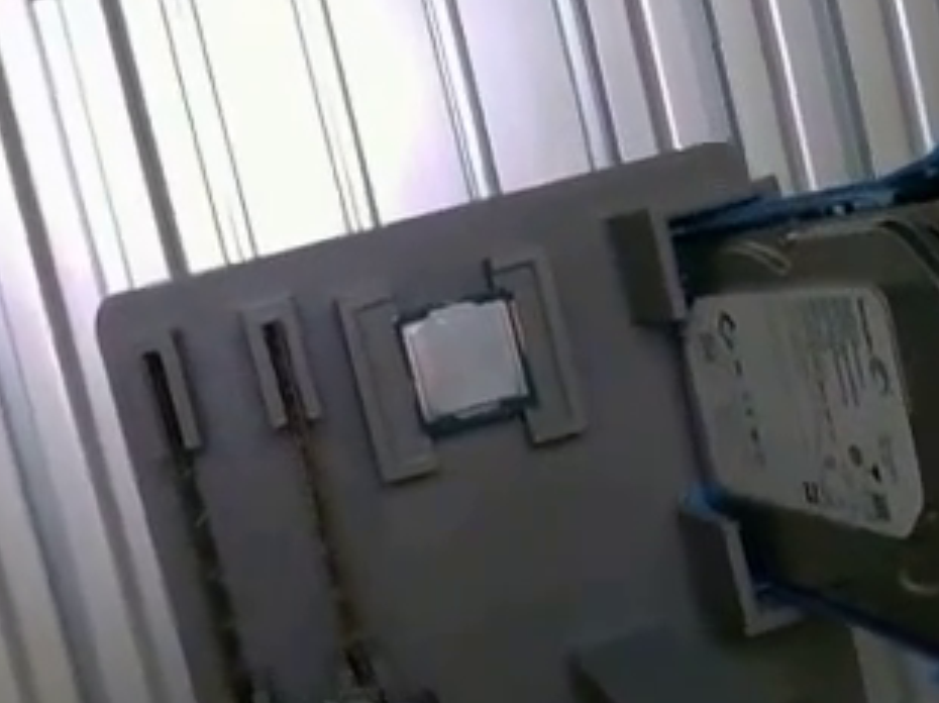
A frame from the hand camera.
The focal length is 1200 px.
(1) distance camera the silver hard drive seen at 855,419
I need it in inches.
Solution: Around 10.7 inches
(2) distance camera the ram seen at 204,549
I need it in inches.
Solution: Around 14.5 inches
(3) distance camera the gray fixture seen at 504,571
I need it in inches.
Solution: Around 14.6 inches
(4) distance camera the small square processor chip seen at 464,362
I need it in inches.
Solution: Around 14.0 inches
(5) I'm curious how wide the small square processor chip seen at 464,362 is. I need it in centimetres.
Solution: Around 3.4 centimetres
